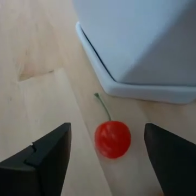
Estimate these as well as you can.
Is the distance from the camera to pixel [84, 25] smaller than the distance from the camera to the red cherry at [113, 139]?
nope
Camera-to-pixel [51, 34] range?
approximately 0.186m
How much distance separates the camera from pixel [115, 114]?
approximately 0.145m
